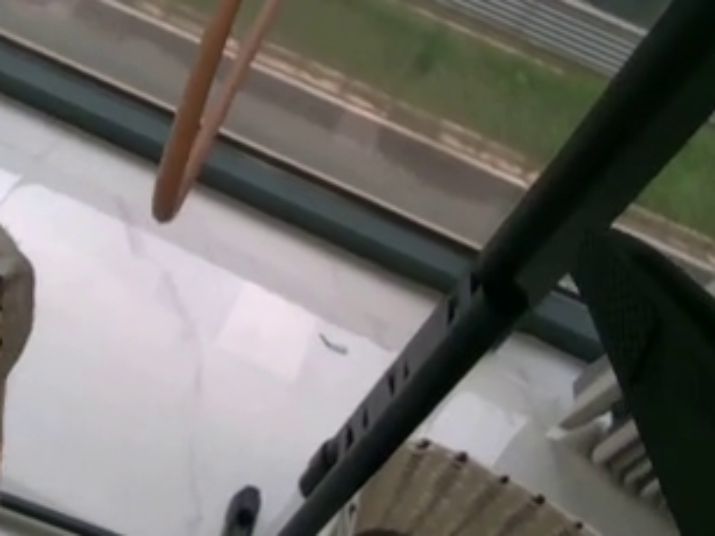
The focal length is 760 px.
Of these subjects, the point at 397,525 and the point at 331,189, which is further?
the point at 331,189

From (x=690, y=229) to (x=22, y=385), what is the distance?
1.026 meters

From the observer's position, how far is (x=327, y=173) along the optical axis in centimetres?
135.7

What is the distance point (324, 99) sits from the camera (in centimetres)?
126.0

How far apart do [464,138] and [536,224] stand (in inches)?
34.19

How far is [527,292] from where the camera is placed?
44.4 cm

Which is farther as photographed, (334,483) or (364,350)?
(364,350)

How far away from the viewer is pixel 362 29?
116.9cm

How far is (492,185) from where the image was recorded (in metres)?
1.319

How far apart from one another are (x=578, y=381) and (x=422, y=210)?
0.389 metres

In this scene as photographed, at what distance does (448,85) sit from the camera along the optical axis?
1.209 metres

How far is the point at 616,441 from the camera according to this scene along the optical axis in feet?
4.117

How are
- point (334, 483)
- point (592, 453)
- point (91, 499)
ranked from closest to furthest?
point (334, 483)
point (91, 499)
point (592, 453)

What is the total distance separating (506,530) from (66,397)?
0.590 meters

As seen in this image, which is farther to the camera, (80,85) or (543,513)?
(80,85)

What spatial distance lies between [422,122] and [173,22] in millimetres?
440

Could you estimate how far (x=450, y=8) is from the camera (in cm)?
112.9

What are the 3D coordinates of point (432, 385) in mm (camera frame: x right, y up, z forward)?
(45, -74, 495)

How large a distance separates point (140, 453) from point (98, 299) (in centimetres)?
24.8

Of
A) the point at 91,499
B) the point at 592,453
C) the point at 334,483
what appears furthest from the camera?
the point at 592,453

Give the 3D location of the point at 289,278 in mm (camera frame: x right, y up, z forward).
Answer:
(-116, -17, 1262)

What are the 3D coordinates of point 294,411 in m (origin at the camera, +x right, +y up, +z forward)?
(-0.096, -0.211, 1.120)

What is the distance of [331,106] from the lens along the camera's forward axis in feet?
4.147
